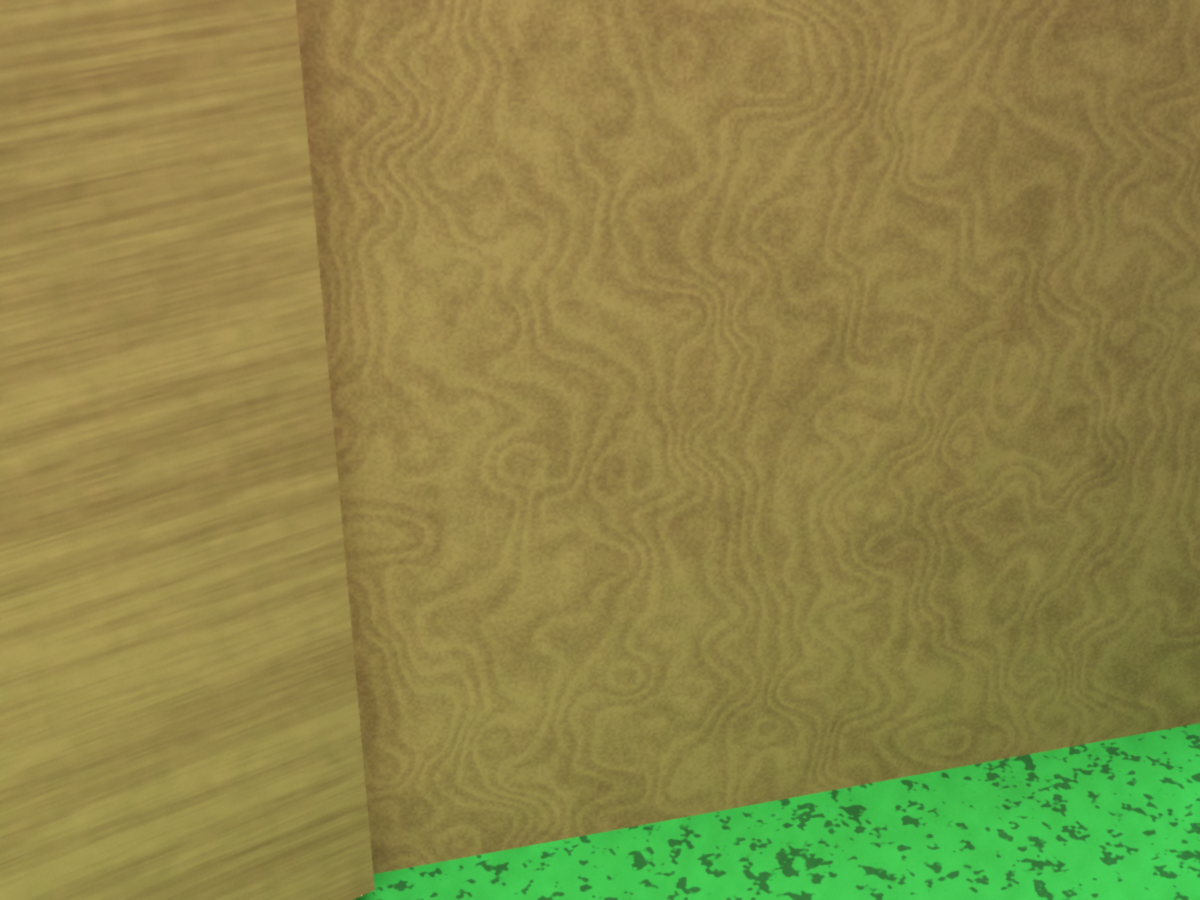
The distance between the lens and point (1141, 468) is 50 cm.
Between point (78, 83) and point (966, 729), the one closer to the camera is point (78, 83).
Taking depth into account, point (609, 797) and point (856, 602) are 8 cm apart.
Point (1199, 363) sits 49 cm from the camera.
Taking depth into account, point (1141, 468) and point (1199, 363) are 3 cm apart.
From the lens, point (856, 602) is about 49 cm away.
